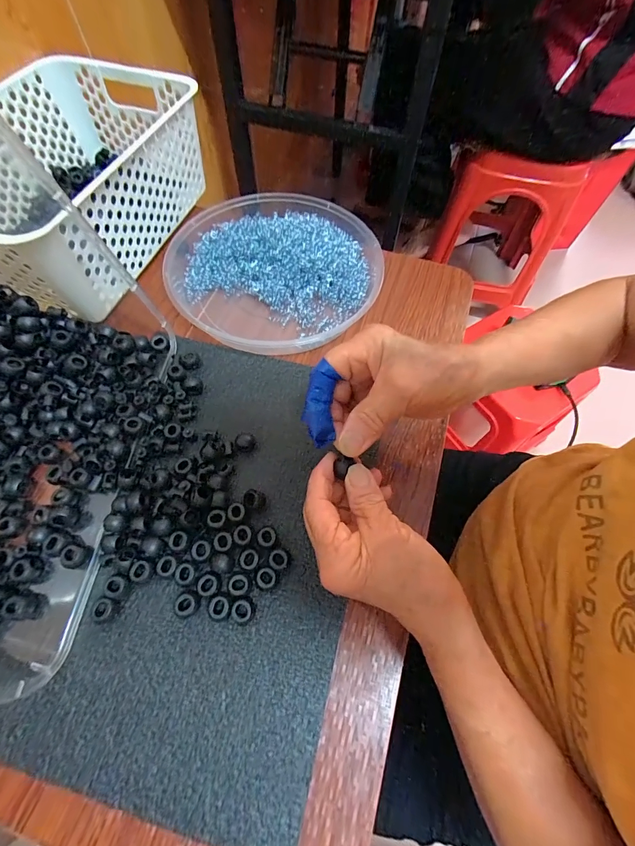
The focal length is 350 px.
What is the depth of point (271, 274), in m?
0.38
